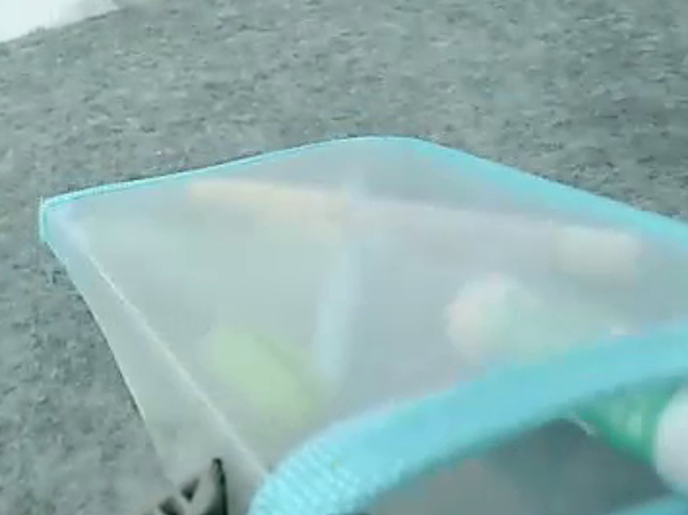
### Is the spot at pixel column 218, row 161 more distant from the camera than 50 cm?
No

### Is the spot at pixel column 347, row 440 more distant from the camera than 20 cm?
No

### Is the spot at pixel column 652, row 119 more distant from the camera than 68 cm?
No

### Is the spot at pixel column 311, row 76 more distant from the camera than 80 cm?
No

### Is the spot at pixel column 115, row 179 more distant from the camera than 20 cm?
Yes

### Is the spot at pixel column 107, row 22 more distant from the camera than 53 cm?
No

